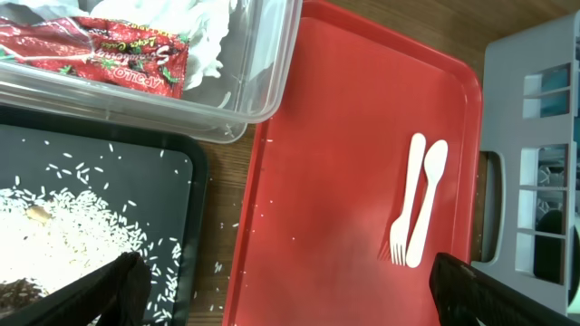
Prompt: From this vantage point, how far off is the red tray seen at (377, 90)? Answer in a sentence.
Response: The camera is 346 millimetres from the red tray seen at (377, 90).

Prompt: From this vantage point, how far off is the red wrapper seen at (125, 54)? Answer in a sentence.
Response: The camera is 219 millimetres from the red wrapper seen at (125, 54).

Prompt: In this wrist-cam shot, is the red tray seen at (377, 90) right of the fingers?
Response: yep

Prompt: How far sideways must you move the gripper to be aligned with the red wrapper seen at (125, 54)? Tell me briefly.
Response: 124 millimetres to the left, roughly.

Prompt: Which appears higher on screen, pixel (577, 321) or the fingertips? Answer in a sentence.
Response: In the image, the fingertips appear higher than pixel (577, 321).

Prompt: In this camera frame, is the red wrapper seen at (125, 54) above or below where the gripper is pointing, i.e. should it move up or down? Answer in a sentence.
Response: The gripper should go up.

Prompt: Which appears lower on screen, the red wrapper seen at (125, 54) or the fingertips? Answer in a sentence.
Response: In the shot, the fingertips appear lower than the red wrapper seen at (125, 54).

